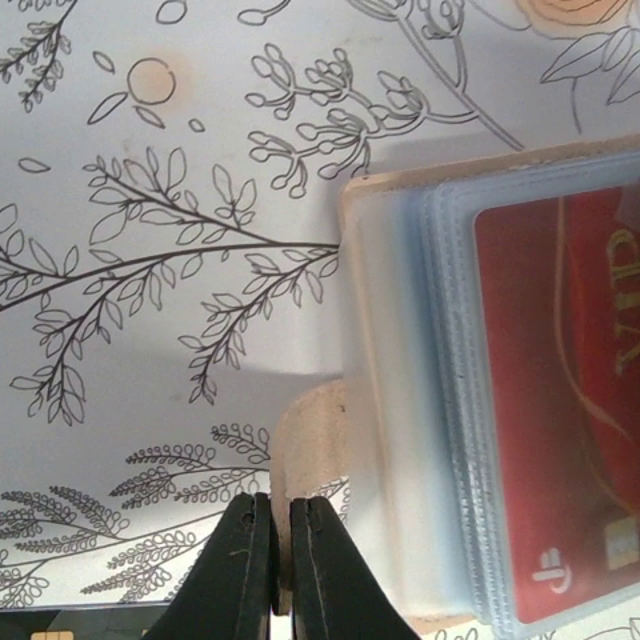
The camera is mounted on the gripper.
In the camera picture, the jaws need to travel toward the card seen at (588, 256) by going up.
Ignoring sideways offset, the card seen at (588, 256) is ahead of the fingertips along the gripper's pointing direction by 0.030 m.
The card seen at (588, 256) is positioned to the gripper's right.
